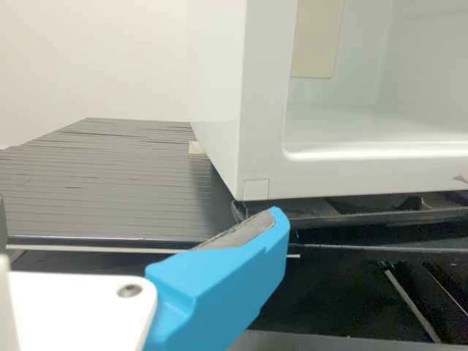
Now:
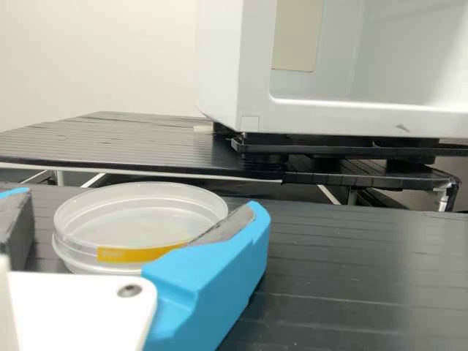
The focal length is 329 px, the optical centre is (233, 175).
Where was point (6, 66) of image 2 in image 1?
out of view
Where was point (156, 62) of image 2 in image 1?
[150, 104]
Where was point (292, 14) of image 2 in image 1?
[302, 60]
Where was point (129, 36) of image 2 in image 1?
[121, 77]
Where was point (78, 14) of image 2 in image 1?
[64, 55]
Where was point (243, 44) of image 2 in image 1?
[248, 134]
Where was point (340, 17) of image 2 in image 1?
[356, 60]
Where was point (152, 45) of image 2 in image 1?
[146, 86]
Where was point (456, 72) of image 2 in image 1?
out of view
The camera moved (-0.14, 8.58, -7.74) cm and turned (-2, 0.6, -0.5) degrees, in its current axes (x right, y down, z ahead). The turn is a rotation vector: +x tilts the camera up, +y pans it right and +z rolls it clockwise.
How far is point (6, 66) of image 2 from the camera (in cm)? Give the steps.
Match in image 1: out of view, so can't triangulate
Estimated depth ≈ 75.8 cm
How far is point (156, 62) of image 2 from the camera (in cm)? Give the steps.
Match in image 1: (150, 104)
Lens distortion: small
Corrected for the turn = (150, 104) rotated by (2, -0.6, 0.5) degrees = (146, 91)
Parallax in y = 91 − 62 = 29 px
Pixels from centre = 91 − 175 = -84 px
Depth = (focal length × move down − pixels from centre × move ahead) ÷ parallax = (329 × 8.58 − (-84) × (-7.74)) ÷ 29 = (2822.82 − 650.16) ÷ 29 = 2172.66 ÷ 29 = 74.9 cm
